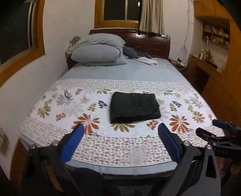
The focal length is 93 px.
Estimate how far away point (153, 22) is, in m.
1.347
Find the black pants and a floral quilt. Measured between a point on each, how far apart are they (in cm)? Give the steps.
Black pants: at (134, 106), depth ≈ 64.6 cm
Floral quilt: at (67, 105), depth ≈ 64.4 cm
Difference in the image plane ≈ 50.8 cm
Depth difference = 64.6 - 64.4 = 0.2 cm
Total distance = √(difference in the image plane² + depth difference²) = √(50.8² + 0.2²) = 50.8 cm
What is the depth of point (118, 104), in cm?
65.5
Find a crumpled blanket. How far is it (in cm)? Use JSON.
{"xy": [140, 56], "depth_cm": 151.9}
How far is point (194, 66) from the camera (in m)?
1.736
